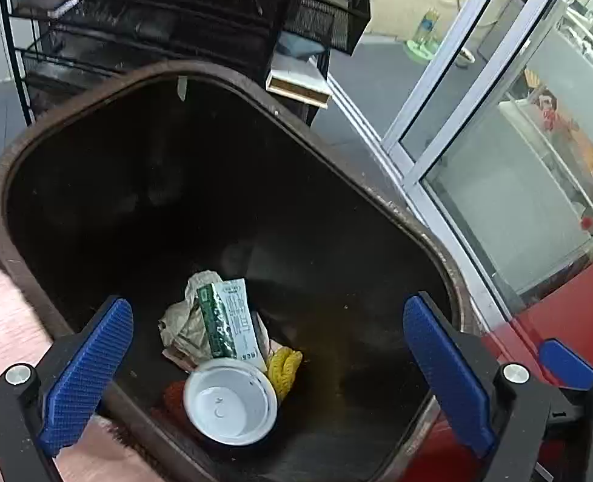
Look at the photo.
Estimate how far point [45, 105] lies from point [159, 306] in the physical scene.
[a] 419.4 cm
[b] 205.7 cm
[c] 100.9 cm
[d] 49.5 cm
[d]
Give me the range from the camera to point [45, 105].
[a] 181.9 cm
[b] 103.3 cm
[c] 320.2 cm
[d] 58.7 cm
[d]
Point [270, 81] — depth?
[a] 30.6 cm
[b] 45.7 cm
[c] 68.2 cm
[b]
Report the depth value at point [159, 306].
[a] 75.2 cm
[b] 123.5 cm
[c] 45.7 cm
[c]
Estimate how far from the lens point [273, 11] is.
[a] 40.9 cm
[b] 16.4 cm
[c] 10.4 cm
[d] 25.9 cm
[a]
